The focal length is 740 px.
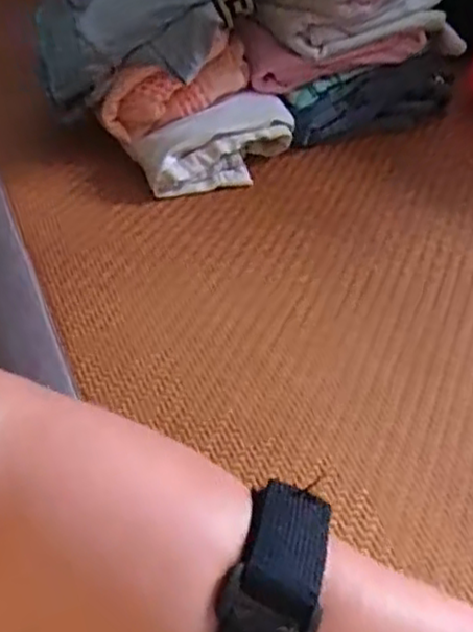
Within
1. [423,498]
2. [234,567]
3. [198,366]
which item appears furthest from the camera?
[198,366]

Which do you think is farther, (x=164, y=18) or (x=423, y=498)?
(x=164, y=18)

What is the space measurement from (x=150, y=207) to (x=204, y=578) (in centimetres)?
36.9

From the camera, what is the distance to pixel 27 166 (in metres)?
0.57

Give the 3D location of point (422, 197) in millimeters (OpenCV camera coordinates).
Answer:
(141, -89, 554)

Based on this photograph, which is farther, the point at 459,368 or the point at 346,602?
the point at 459,368

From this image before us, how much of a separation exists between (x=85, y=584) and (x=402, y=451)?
23.8 cm

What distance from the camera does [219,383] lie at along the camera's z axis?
1.374ft

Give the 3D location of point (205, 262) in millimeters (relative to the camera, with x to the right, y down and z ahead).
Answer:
(-21, -36, 490)

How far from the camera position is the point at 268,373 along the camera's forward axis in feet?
1.40

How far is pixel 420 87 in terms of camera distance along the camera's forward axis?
24.24 inches

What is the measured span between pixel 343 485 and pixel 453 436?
0.238 feet

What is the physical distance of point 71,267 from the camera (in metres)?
0.48

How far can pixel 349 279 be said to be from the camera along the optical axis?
1.612 feet

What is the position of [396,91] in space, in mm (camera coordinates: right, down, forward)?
(135, -189, 609)

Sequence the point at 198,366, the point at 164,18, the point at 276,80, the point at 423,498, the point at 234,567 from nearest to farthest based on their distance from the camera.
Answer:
the point at 234,567
the point at 423,498
the point at 198,366
the point at 164,18
the point at 276,80

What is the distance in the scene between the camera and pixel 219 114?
565 millimetres

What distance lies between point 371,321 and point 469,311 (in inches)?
2.47

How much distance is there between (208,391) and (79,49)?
0.957ft

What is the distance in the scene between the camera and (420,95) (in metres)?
0.62

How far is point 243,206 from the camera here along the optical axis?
0.54 metres

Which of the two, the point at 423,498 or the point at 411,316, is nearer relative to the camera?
the point at 423,498

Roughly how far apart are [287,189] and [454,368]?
196 mm
